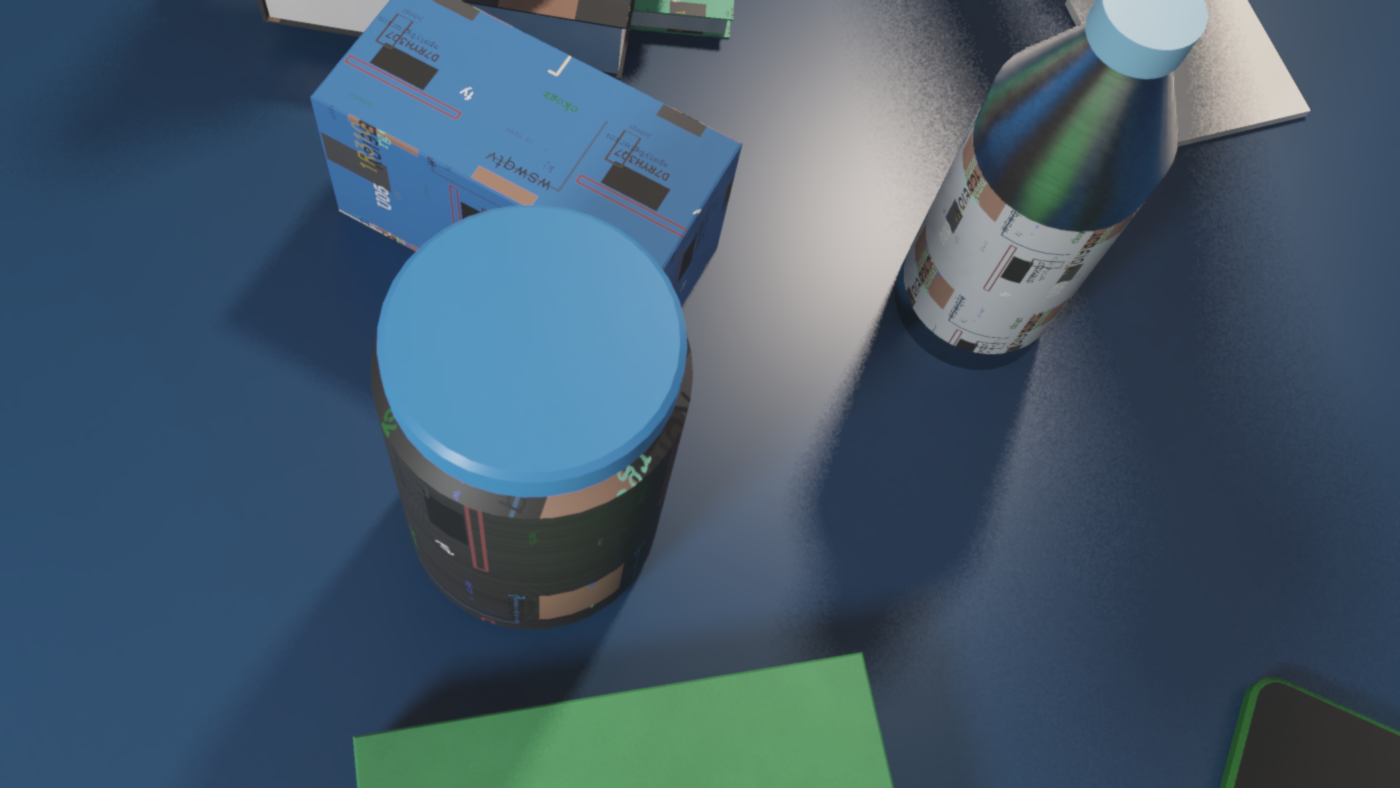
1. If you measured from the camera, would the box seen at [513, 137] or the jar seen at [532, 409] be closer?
jar
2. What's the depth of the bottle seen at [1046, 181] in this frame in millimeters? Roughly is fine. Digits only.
415
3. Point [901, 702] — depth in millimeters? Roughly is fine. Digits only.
474
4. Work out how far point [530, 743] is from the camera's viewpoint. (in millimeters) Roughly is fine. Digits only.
427
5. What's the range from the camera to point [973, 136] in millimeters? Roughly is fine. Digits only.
442
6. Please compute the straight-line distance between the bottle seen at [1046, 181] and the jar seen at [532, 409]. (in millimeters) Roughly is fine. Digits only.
177
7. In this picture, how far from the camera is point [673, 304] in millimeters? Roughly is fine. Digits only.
361
